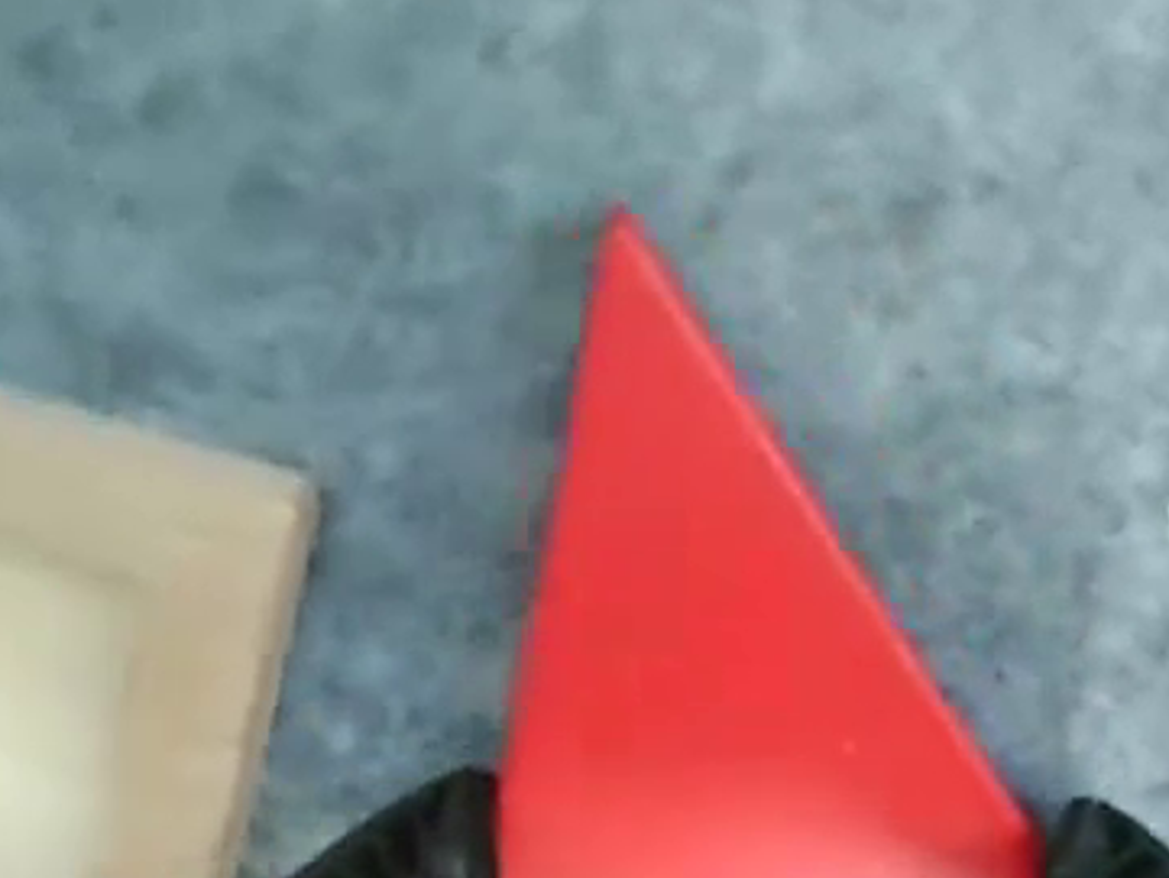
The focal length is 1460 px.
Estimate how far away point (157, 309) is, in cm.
11.5
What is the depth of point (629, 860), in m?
0.12
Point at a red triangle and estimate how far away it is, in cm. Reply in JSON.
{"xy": [772, 860], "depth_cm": 11.6}
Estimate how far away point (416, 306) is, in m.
0.11
